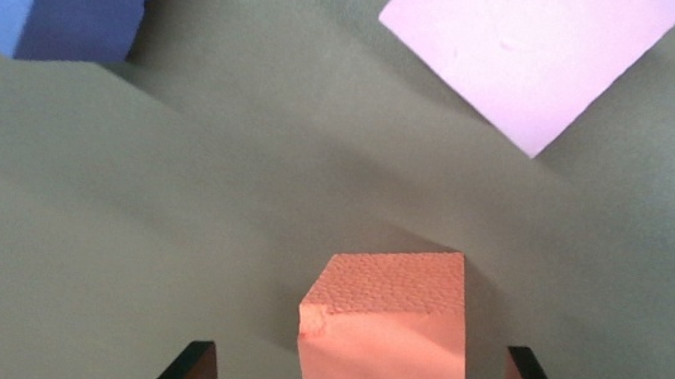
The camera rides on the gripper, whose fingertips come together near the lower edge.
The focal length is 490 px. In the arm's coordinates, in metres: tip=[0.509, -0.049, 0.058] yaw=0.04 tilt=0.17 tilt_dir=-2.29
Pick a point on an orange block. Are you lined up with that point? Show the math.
Orange block: at (387, 356)
Where the gripper would land: (364, 360)
Gap right in the image ~ 0.008 m
Gap up in the image ~ 0.002 m
Image right, in the arm's axes = (cos(yaw), sin(yaw)) = (cos(0.04), sin(0.04)) = (0.999, 0.040)
Image up, in the arm's axes = (-sin(yaw), cos(yaw)) = (-0.040, 0.999)
Move = gap right * image right + gap up * image up = 0.008 * (0.999, 0.040) + 0.002 * (-0.040, 0.999) = (0.008, 0.002) m
New position = tip + move = (0.509, -0.049) + (0.008, 0.002) = (0.517, -0.047) m
Distance to move = sqrt(0.008**2 + 0.002**2) = 0.008 m
Lined up (within 0.02 m)? 0.008 < 0.02, so yes
